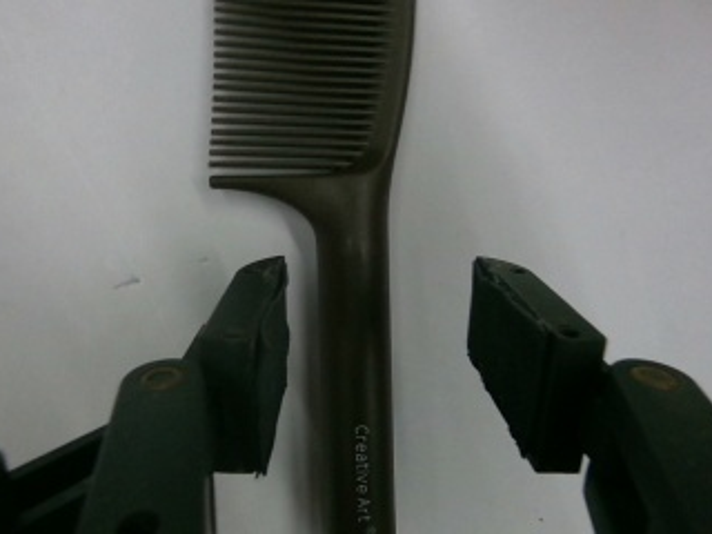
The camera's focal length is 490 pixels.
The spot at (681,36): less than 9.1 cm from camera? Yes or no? no
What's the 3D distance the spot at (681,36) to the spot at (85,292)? 19.8 cm
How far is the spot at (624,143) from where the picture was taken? 15.8 cm
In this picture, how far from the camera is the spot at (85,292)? 11.7 cm
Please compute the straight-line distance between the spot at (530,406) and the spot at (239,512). 9.3 cm
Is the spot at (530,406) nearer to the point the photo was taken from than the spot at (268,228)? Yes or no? yes
